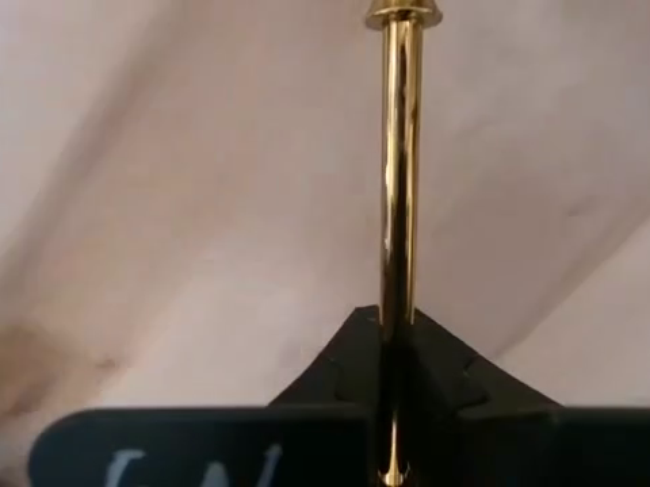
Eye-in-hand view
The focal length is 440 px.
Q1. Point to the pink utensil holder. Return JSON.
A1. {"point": null}

